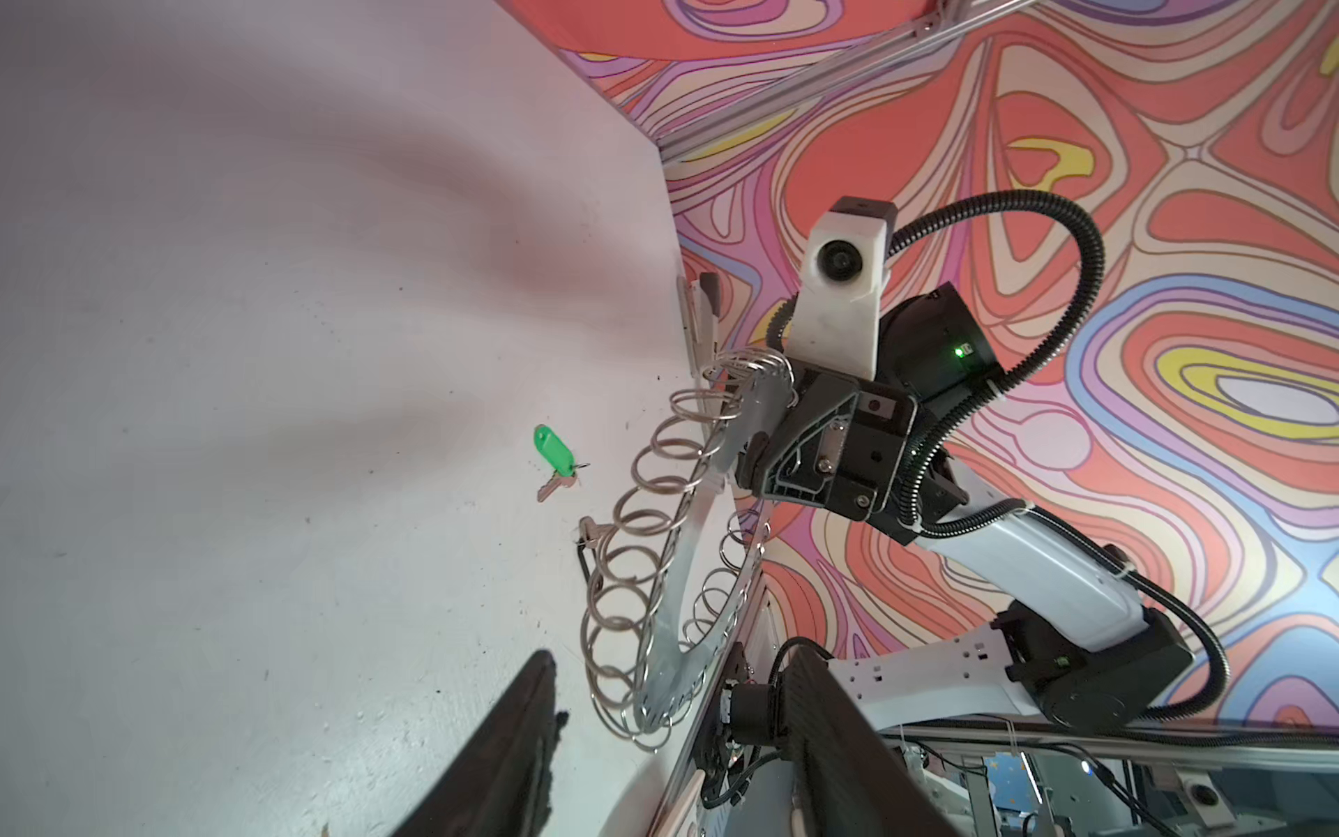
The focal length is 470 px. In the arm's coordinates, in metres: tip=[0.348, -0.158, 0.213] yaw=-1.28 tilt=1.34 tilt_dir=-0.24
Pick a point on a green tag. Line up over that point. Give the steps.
Green tag: pixel (551, 446)
Spot straight below the gripper: (172, 690)
Gap right in the picture: about 0.173 m
Gap up in the picture: about 0.165 m
Picture right, in the arm's axes = (cos(yaw), sin(yaw)) = (cos(-1.28), sin(-1.28)) = (0.287, -0.958)
Picture up, in the arm's axes = (-sin(yaw), cos(yaw)) = (0.958, 0.287)
Move = gap right * picture right + gap up * picture up = 0.173 * (0.287, -0.958) + 0.165 * (0.958, 0.287) = (0.208, -0.118) m
Goal = tip + move = (0.348, -0.158) + (0.208, -0.118) = (0.556, -0.276) m
Length of the move = sqrt(0.208^2 + (-0.118)^2) = 0.239 m
Already lined up (within 0.02 m)? 0.239 >= 0.02, so no
